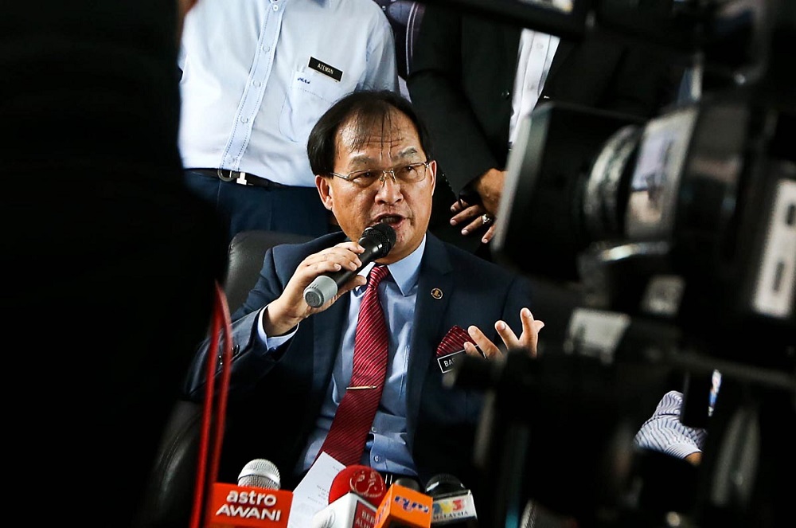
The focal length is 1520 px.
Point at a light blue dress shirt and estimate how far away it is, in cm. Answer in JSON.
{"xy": [398, 361], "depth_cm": 206.1}
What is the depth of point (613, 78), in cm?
234.8
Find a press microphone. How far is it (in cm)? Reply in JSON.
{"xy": [335, 279], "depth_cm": 194.5}
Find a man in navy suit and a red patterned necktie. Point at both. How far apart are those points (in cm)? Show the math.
Man in navy suit: at (411, 302), depth ≈ 211.8 cm
Red patterned necktie: at (361, 378), depth ≈ 203.6 cm
Difference in the image plane ≈ 12.0 cm
Depth difference = 211.8 - 203.6 = 8.2 cm
Straight-line distance = √(difference in the image plane² + depth difference²) = √(12.0² + 8.2²) = 14.5 cm
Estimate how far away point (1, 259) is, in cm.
122.4
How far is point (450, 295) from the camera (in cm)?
209.2
